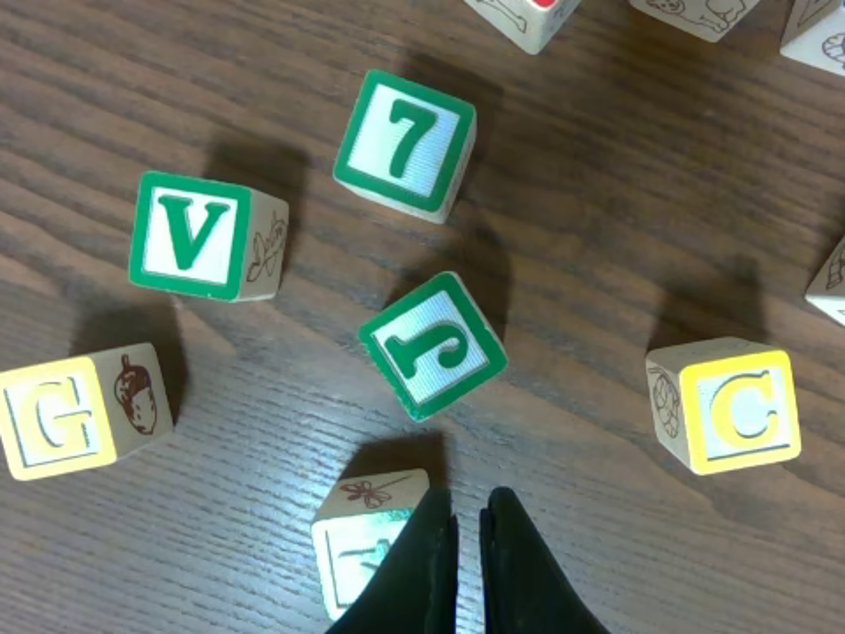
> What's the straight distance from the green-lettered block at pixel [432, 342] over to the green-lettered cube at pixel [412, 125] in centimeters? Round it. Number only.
6
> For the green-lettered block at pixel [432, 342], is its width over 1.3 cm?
yes
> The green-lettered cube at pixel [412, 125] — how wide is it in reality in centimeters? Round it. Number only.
3
